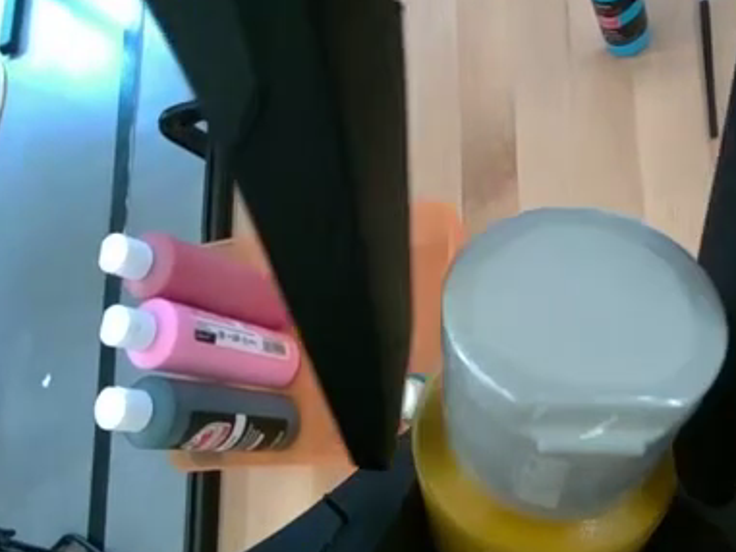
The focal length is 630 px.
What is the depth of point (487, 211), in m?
0.494
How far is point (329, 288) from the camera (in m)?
0.061
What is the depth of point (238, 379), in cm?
48.2
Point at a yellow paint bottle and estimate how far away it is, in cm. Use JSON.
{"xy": [582, 307], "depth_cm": 6.0}
